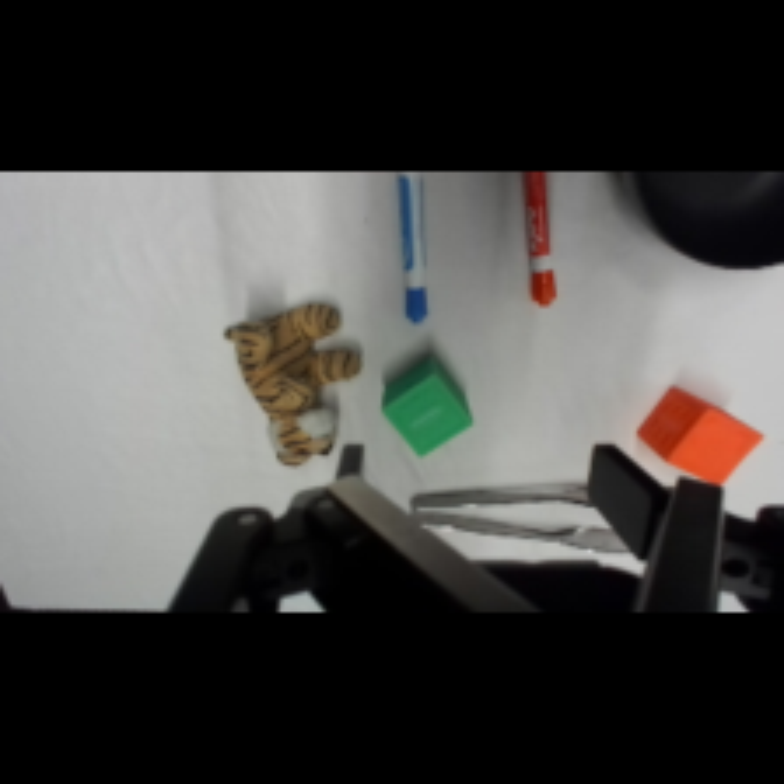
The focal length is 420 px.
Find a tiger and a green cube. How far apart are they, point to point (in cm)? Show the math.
Tiger: pixel (292, 372), depth ~ 34.5 cm
Green cube: pixel (425, 404), depth ~ 33.9 cm
Gap in the image plane ~ 11.1 cm
Depth gap = 34.5 - 33.9 = 0.6 cm
Straight-line distance = sqrt(gap in the image plane**2 + depth gap**2) = sqrt(11.1**2 + 0.6**2) = 11.1 cm
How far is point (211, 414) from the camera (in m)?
0.405
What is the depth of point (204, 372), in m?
0.389
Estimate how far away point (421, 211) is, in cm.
32.6
